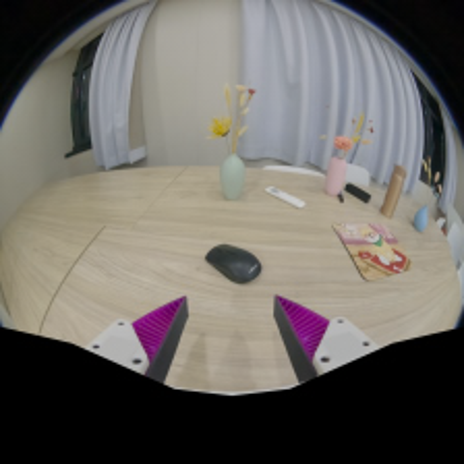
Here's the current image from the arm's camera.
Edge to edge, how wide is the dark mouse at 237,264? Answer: 5.2 centimeters
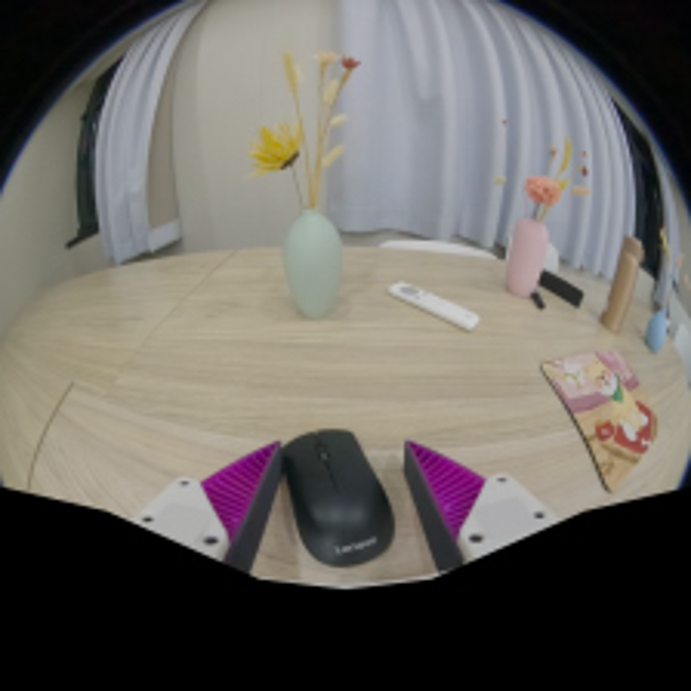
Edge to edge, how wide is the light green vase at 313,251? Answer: 6.4 centimeters
